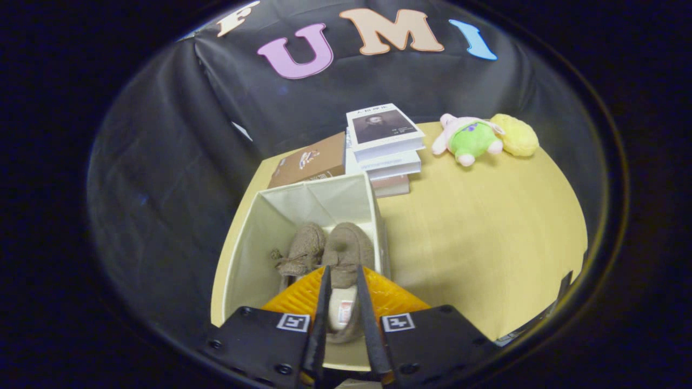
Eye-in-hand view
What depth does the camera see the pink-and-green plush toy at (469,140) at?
It's roughly 33.6 centimeters from the lens.

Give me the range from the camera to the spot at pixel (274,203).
Its depth is about 29.4 centimeters.

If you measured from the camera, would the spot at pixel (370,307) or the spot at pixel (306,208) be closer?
The spot at pixel (370,307), by the look of it.

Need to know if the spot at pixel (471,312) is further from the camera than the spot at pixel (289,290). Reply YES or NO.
YES

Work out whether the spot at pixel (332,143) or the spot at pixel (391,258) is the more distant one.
The farther one is the spot at pixel (332,143).

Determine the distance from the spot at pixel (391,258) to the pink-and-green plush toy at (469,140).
Around 36.4 centimeters.

